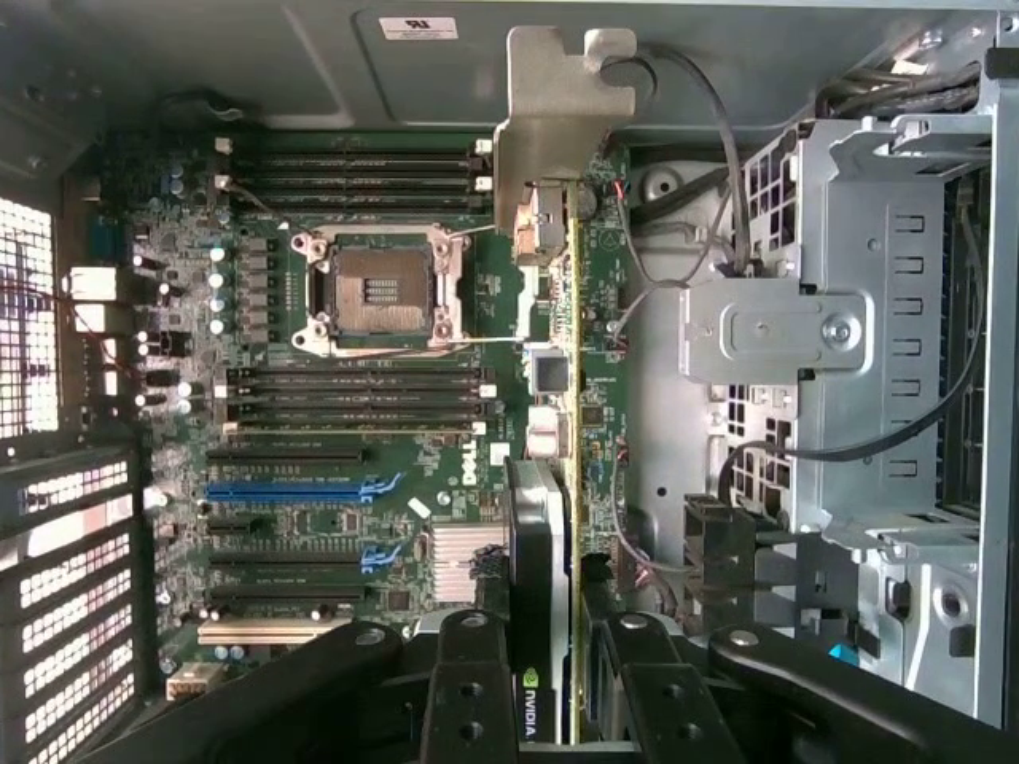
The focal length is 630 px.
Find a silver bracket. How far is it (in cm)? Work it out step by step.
Pixel: (749, 330)
Endpoints: (680, 331), (865, 331)
Apparent size = 865 - 680 = 185 px
Physical size ~ 8.7 cm
Depth = focal length * physical size / apparent size = 630 * 8.7 / 185 = 29.6 cm
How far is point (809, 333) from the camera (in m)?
0.290
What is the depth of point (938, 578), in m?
0.265
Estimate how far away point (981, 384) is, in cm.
28.1
